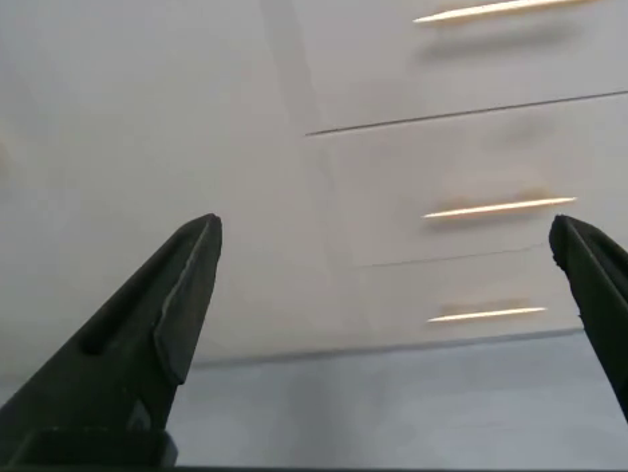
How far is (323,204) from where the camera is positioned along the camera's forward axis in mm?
537

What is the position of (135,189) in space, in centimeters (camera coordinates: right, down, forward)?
(-20.7, -5.4, 53.1)

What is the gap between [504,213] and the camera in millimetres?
540

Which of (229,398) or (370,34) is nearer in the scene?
(370,34)

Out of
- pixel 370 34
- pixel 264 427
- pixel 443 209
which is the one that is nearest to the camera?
pixel 370 34

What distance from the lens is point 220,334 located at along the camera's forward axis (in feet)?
2.477

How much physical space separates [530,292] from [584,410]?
0.206m

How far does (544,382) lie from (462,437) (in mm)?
168

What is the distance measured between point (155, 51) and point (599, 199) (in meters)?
0.533

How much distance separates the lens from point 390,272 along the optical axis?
2.064 ft

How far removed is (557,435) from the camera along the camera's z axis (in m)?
0.635

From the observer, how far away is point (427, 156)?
48.2cm

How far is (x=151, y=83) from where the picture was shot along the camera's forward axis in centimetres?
43.3

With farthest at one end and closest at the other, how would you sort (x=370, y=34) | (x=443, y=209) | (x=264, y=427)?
(x=264, y=427), (x=443, y=209), (x=370, y=34)

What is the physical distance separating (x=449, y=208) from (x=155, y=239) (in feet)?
1.251

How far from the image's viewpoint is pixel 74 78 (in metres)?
0.434

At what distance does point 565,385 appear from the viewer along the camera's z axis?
680 millimetres

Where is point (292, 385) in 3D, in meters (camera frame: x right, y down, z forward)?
(-0.037, 0.271, 0.798)

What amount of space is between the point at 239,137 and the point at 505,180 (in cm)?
31.3

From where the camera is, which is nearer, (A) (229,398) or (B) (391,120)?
(B) (391,120)

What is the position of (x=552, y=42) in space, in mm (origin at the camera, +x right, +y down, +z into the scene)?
(224, -183, 388)

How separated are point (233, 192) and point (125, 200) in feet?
0.431

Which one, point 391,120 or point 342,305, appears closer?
point 391,120
